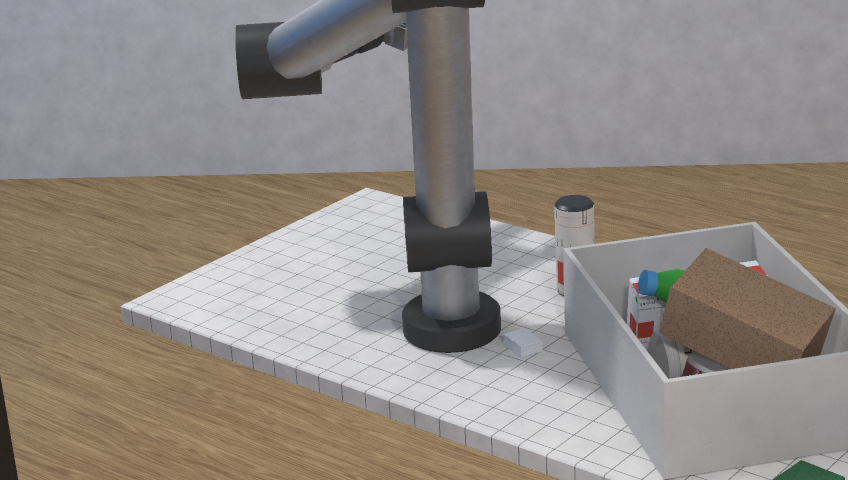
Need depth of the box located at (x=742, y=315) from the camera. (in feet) 6.2ft.
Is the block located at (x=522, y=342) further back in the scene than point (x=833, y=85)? No.
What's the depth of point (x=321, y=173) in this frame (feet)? 16.4ft.
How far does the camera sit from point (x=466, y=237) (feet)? 7.0ft.
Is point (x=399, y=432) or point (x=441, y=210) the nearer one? Point (x=441, y=210).
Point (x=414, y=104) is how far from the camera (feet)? 6.7ft.
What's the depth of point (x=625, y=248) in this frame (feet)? 7.1ft.
